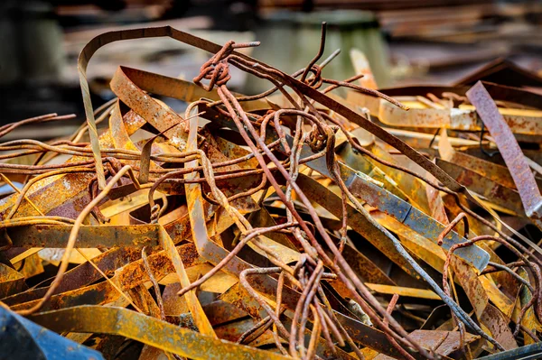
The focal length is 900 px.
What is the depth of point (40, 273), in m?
1.218
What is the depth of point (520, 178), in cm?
125.4
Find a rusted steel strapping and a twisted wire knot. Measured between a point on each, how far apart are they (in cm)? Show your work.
Rusted steel strapping: pixel (87, 236), depth ≈ 102.6 cm
Twisted wire knot: pixel (216, 69), depth ≈ 108.9 cm
Difference across the image ≈ 24.4 cm
Depth difference = 108.9 - 102.6 = 6.3 cm
Straight-line distance = √(difference across the image² + depth difference²) = √(24.4² + 6.3²) = 25.2 cm
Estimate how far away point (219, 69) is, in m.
1.093
